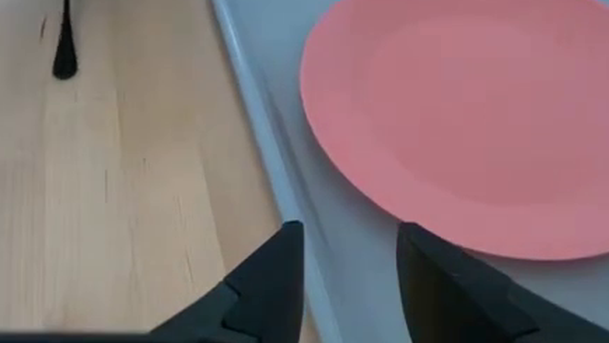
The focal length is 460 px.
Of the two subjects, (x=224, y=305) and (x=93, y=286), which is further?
(x=93, y=286)

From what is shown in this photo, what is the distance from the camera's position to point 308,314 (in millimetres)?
226

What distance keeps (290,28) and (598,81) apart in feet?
0.722

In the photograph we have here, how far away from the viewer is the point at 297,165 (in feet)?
0.908

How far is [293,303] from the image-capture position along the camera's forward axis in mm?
91

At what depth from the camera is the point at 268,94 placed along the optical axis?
30.9cm

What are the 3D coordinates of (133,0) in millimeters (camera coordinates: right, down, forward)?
(-138, -138, 367)

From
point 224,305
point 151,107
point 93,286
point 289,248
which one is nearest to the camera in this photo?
point 224,305

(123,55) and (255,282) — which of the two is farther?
(123,55)

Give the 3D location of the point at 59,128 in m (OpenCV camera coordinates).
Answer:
(-0.159, -0.028, 0.293)

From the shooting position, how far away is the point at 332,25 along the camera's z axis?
0.316 m

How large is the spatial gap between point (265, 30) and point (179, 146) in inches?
4.67

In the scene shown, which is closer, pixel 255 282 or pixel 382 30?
pixel 255 282

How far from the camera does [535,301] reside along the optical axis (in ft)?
0.229

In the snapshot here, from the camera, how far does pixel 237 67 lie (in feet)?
0.992

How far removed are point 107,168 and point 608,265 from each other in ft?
0.959

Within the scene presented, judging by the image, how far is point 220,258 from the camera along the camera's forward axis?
0.244m

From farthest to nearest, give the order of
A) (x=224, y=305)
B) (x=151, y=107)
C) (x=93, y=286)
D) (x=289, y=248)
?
(x=151, y=107)
(x=93, y=286)
(x=289, y=248)
(x=224, y=305)

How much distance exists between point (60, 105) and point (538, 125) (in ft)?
1.027

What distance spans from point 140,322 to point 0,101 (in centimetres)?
19.4

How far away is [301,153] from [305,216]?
0.147ft

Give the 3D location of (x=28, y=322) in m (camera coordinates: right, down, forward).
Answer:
(-0.137, 0.075, 0.222)

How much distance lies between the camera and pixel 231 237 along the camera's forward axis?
251mm
